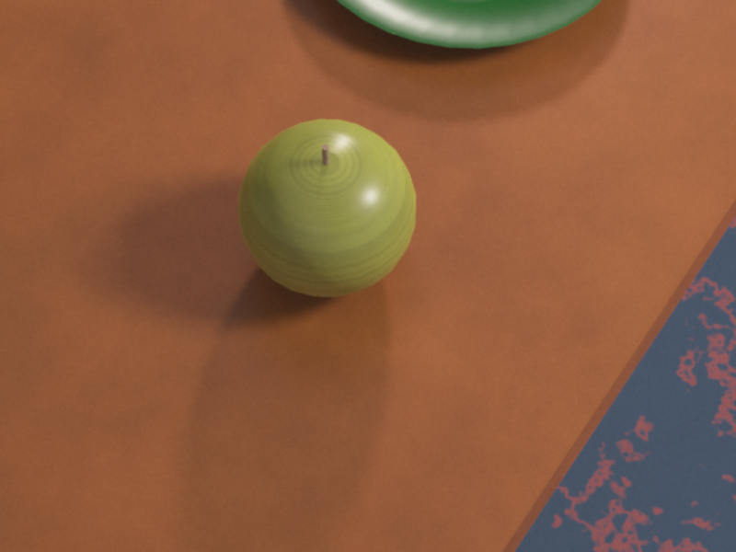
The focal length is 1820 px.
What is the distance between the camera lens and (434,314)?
72.4cm

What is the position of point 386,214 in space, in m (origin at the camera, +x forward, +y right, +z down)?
(0.685, 0.007, -0.023)

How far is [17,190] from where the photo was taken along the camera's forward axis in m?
0.753

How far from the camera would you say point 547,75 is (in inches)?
30.84

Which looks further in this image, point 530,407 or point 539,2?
point 539,2

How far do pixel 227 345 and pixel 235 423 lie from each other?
3.4 cm

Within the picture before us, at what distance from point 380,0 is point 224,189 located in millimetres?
111

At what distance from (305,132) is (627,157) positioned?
0.488 feet

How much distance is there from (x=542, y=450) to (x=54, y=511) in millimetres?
186

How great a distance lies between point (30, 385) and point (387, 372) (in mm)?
139

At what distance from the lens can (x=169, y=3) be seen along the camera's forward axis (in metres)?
0.803

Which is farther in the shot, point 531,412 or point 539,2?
point 539,2

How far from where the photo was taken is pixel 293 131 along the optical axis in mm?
698

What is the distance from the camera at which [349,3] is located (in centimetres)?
78.4

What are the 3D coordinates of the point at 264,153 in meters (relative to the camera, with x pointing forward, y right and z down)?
(0.697, -0.040, -0.047)

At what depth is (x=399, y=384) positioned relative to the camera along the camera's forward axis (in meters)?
0.708

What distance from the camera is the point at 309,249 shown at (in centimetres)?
68.1

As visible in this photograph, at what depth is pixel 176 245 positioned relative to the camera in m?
0.740

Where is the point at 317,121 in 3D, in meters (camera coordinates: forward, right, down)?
(0.703, -0.019, -0.060)

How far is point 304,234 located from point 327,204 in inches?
0.55
